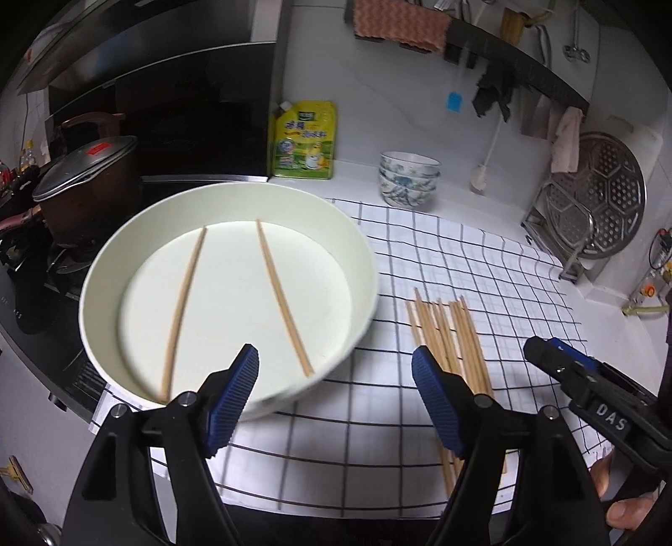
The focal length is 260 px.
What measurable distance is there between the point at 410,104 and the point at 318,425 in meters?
0.57

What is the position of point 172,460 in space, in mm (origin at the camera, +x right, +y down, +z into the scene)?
(-42, 46, 44)

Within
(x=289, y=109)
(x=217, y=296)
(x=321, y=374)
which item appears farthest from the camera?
(x=289, y=109)

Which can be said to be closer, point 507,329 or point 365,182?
point 507,329

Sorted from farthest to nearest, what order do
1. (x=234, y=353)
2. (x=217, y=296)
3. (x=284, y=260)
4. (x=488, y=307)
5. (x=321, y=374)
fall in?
1. (x=488, y=307)
2. (x=284, y=260)
3. (x=217, y=296)
4. (x=234, y=353)
5. (x=321, y=374)

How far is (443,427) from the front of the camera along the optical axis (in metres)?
0.07

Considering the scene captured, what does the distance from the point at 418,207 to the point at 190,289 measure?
440mm

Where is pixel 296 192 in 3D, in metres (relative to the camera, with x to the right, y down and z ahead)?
(-0.048, -0.111, 0.303)

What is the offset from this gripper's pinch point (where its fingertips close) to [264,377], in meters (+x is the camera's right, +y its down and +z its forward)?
(-0.057, 0.042, 0.062)

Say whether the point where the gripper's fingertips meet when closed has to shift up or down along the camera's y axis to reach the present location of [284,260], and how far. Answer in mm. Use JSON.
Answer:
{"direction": "up", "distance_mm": 59}

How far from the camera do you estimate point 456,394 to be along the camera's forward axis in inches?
3.02

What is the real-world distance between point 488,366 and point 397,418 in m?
0.14

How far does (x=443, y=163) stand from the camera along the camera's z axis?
1.665ft

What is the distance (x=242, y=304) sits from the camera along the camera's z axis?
242 mm

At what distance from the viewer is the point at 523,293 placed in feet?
1.17

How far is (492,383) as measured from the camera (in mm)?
237

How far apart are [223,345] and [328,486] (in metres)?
0.15

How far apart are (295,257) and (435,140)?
0.43 meters

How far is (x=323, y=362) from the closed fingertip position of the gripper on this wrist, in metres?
0.09

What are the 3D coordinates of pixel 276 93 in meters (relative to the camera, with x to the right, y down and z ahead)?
(-0.116, -0.369, 0.396)

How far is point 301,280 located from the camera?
0.907ft

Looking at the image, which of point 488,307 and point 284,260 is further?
point 488,307

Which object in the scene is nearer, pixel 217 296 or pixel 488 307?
pixel 217 296

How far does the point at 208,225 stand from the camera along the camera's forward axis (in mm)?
318

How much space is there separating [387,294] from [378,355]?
0.09m

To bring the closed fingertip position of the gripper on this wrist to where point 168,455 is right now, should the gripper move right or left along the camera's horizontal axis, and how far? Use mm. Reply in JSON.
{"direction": "left", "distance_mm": 44}

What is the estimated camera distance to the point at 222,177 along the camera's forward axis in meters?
0.49
